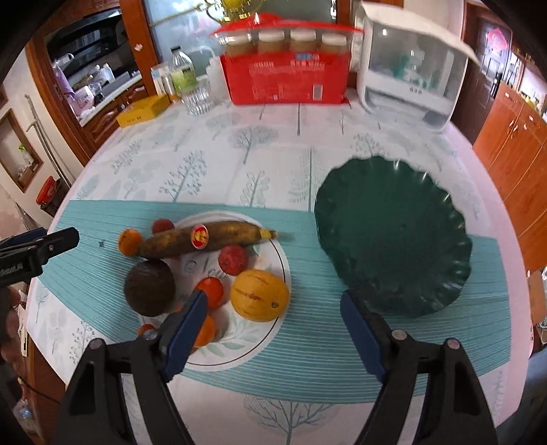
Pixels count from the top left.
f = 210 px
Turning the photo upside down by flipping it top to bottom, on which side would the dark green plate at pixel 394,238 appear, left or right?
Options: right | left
right

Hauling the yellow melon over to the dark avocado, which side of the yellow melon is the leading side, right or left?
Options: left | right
left

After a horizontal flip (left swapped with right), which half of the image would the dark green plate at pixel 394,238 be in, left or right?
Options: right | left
left

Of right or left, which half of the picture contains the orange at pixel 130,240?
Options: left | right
left

